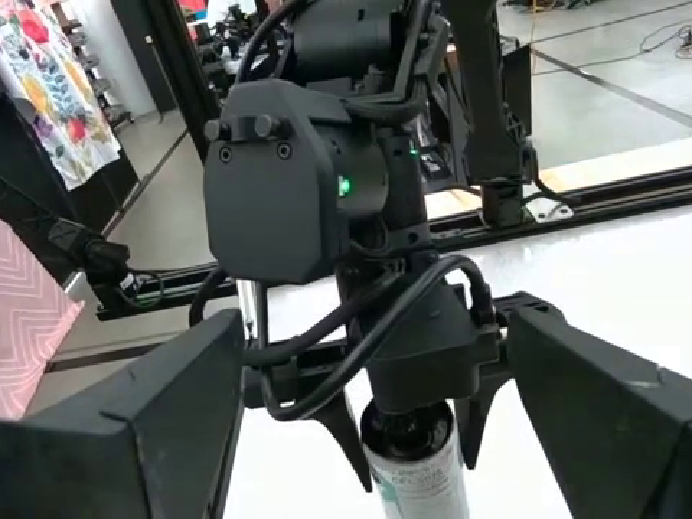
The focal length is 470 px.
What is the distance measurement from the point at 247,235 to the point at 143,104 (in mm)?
5403

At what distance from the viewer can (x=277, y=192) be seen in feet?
0.537

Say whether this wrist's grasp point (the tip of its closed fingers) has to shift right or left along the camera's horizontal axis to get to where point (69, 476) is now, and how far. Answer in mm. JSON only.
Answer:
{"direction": "left", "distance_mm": 32}

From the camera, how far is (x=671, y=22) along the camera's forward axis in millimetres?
4249

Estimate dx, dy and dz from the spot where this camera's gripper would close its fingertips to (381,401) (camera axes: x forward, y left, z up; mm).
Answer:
(101, -9, -44)

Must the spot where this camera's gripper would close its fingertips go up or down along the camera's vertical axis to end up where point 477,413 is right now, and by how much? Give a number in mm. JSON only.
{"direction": "down", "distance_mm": 70}

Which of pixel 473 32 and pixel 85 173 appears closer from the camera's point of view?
pixel 473 32

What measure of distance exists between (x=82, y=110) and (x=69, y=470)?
3.926m

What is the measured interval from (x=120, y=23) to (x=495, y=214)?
503.7 centimetres

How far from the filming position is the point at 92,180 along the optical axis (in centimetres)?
332.3

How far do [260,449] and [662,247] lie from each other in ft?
1.744

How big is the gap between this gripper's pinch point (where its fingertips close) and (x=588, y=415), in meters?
0.045

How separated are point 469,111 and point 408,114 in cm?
37.9

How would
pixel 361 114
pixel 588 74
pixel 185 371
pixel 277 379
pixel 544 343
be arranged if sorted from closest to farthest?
pixel 185 371 < pixel 544 343 < pixel 361 114 < pixel 277 379 < pixel 588 74

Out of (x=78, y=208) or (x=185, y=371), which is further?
(x=78, y=208)

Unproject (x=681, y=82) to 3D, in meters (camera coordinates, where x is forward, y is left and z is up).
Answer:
(3.202, -2.235, 1.179)

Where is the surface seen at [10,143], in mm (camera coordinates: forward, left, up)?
(2633, 1928, 667)

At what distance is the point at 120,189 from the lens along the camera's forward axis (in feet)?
11.829

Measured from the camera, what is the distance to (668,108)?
2.917 m

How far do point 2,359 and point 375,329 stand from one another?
227.1 centimetres

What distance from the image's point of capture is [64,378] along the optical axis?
2062mm

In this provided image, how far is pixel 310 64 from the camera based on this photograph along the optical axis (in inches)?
8.41

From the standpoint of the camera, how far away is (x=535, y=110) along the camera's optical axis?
3.399 meters

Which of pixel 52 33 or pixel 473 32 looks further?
pixel 52 33

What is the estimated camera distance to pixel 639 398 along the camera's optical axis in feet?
0.238

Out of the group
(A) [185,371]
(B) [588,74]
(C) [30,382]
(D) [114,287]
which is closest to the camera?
(A) [185,371]

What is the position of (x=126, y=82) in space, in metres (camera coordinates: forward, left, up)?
(4.720, 2.241, 1.798)
